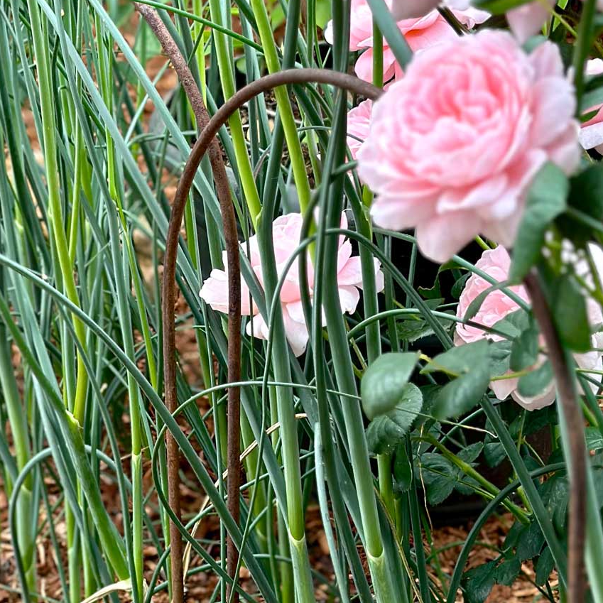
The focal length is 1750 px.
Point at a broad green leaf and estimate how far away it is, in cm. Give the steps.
Position in the image: (538, 217)
Opposite edges: (513, 281), (557, 166)
Size in pixels = sqrt((557 - 513)^2 + (281 - 166)^2) = 123 px
True size ≈ 4.4 cm
Distance from the camera = focal length * true size / size in pixels = 1750 * 4.4 / 123 = 62.6 cm
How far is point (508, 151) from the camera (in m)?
0.63
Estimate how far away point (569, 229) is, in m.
0.64
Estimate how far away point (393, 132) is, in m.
0.64
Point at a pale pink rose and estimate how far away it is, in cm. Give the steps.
Position in the image: (468, 140)
Opposite edges: (387, 226), (553, 47)
Size in pixels = sqrt((553 - 387)^2 + (226 - 47)^2) = 244 px
True size ≈ 8.9 cm
Distance from the camera = focal length * true size / size in pixels = 1750 * 8.9 / 244 = 63.8 cm
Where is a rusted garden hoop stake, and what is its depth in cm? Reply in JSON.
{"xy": [231, 376], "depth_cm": 85.5}
